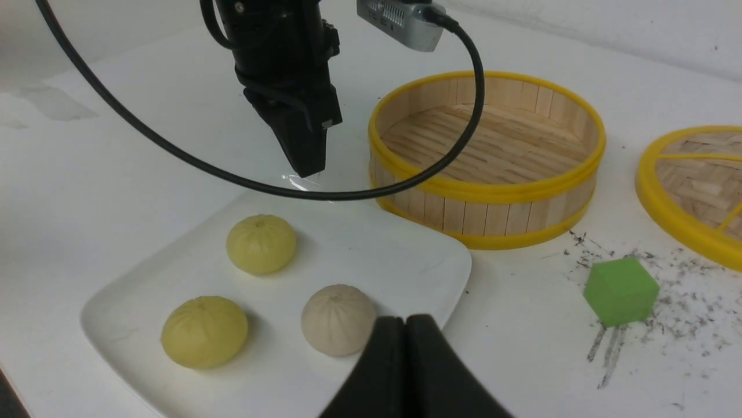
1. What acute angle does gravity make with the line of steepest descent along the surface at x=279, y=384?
89 degrees
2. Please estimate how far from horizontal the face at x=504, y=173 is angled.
1 degree
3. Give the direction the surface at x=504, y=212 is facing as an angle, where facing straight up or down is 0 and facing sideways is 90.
88 degrees
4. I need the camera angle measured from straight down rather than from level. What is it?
51 degrees
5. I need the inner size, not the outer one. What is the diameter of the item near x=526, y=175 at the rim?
209 mm
